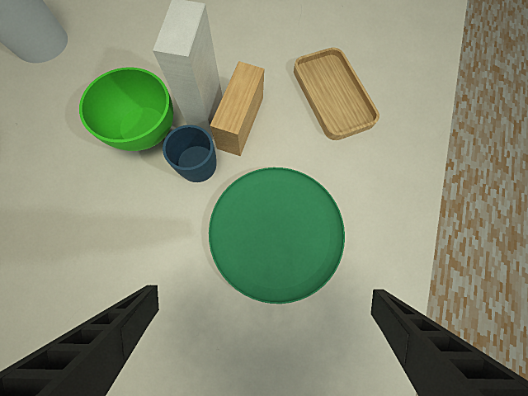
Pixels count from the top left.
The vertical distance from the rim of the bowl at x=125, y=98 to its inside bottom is 4.1cm.
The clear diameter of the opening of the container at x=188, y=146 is 4.2cm.
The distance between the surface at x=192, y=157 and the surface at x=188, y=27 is 12.2cm.
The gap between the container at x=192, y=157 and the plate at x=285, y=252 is 2.3cm.
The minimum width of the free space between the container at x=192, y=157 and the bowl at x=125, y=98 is 1.1cm.
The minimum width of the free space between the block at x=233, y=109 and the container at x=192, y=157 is 0.5cm.
